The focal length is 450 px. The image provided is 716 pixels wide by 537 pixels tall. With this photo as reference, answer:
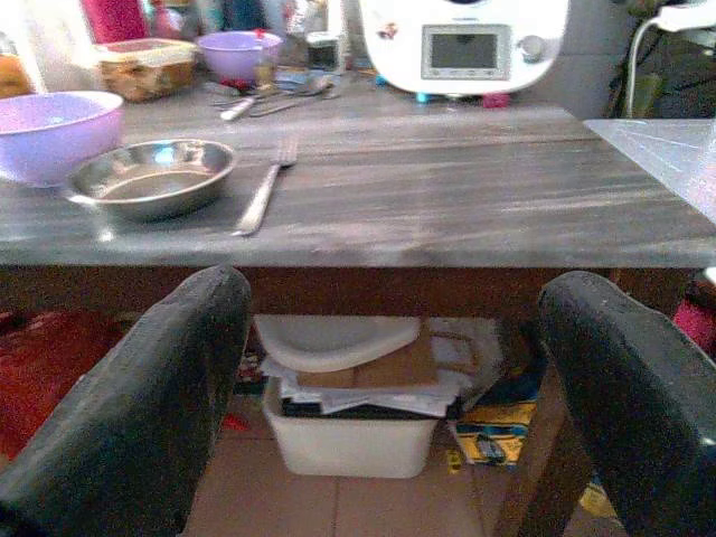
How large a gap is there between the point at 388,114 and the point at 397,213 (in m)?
0.278

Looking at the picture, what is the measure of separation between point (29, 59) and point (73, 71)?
1.70 inches

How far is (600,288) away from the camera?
8.7cm

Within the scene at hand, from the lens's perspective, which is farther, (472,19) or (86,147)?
(472,19)

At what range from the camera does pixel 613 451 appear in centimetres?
7.4

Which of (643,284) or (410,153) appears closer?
(643,284)

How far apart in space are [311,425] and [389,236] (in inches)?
22.17

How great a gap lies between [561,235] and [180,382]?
314 millimetres

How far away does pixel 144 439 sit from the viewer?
0.190 ft

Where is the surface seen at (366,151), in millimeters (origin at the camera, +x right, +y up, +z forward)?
(13, 116, 473)

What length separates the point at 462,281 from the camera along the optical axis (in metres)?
0.330

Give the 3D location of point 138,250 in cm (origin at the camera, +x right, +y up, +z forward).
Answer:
(-15.8, 0.8, 32.7)

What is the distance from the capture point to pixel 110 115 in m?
0.394

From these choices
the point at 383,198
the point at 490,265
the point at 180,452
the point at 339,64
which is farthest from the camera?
the point at 339,64

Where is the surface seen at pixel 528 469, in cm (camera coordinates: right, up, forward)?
(22.0, -26.2, 55.8)

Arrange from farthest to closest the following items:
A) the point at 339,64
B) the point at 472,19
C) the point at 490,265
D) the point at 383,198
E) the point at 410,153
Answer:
the point at 339,64 > the point at 472,19 > the point at 410,153 > the point at 383,198 > the point at 490,265

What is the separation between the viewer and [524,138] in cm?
50.4

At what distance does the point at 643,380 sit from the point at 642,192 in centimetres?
38.2

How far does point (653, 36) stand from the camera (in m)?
0.683

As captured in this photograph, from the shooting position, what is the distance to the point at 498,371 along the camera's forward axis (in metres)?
0.837

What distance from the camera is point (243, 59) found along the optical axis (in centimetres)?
69.8

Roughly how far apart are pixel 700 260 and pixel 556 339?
29.5 centimetres

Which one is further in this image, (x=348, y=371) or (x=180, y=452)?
(x=348, y=371)
